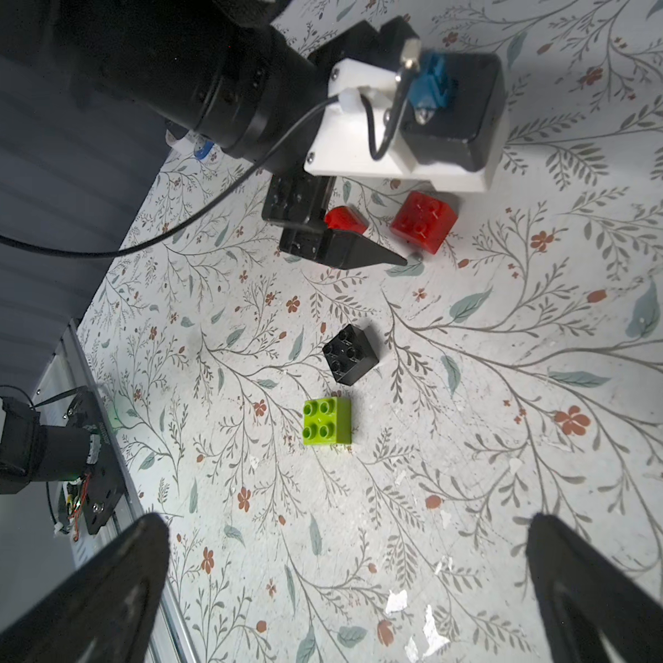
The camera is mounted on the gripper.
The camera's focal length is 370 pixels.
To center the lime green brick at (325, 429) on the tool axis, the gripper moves 0.8 inches to the left and 3.9 inches down.
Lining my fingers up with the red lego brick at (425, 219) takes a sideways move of 2.1 inches to the right.
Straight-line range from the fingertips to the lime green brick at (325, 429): 7.2 inches.
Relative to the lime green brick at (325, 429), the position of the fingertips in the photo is lower.
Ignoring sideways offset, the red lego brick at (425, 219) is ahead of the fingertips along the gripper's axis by 8.7 inches.
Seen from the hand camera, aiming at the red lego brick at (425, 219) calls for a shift up.
